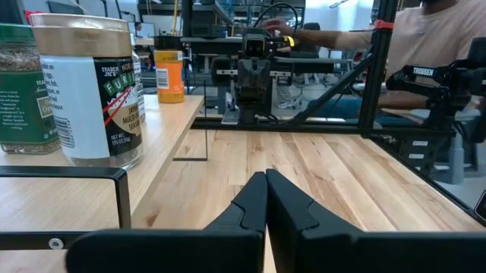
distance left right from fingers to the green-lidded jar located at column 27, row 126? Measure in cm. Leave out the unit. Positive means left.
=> 19.8
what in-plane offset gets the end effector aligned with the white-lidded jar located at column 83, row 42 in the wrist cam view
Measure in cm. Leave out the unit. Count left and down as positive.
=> [11.9, -6.1]
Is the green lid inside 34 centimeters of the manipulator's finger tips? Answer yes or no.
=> yes
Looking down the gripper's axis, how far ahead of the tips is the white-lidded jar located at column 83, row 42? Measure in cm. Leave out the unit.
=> 7.9
